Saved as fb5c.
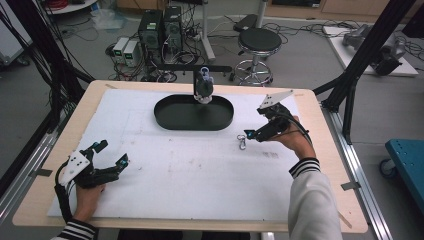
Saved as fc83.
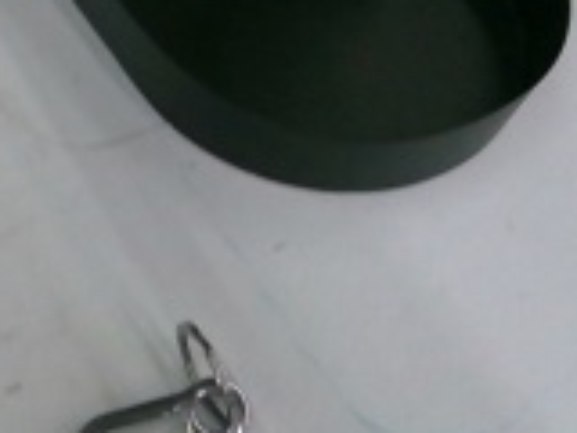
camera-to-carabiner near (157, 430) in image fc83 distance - 21 centimetres
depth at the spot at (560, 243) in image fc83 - 27 centimetres
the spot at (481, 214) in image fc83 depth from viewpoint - 26 centimetres
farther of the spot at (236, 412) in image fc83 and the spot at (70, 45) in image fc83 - the spot at (70, 45) in image fc83
